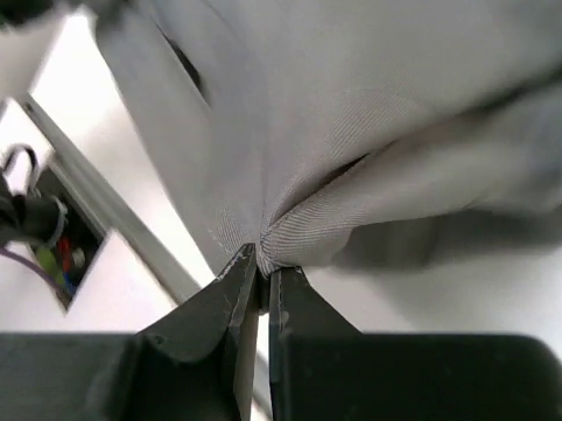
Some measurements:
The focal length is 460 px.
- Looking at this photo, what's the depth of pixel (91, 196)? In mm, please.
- 600 mm
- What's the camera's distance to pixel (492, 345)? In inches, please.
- 1.4 in
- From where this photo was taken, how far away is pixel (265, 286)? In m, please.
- 0.124 m
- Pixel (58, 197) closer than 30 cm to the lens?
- nope
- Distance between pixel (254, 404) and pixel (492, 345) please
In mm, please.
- 397 mm
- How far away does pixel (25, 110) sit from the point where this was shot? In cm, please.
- 75.5 cm
